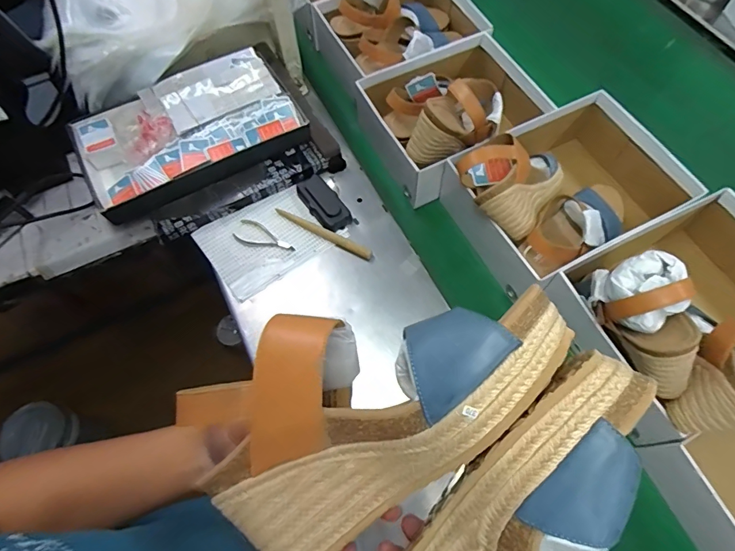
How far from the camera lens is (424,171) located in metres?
0.661

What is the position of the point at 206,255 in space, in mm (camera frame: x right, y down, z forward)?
(-256, -32, 704)

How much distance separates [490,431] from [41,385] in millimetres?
1639

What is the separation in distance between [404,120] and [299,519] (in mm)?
624

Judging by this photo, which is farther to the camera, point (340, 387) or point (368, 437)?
point (340, 387)

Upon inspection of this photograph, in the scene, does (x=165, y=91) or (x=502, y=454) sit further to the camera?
(x=165, y=91)

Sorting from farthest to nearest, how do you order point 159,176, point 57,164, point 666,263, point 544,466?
point 57,164 → point 159,176 → point 666,263 → point 544,466

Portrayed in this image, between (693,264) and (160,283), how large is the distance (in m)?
1.388

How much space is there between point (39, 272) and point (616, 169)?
98.4 centimetres

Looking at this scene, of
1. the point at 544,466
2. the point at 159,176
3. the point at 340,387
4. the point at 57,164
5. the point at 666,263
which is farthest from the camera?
the point at 57,164

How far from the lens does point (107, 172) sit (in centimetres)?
74.8

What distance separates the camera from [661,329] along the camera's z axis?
1.489ft

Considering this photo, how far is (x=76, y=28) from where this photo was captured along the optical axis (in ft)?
2.148

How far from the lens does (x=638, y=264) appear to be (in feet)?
1.501

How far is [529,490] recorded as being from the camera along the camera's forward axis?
0.681ft

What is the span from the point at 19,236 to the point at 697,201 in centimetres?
106.5

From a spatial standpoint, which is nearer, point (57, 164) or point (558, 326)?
point (558, 326)

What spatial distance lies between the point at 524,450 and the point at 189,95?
771 millimetres

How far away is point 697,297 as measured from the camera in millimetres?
687

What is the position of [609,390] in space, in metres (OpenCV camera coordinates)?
(0.118, 0.056, 0.209)

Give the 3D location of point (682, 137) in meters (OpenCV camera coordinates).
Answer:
(0.549, -0.241, 0.743)

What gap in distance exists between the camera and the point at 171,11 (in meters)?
0.750

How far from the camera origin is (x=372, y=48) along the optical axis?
78.1cm
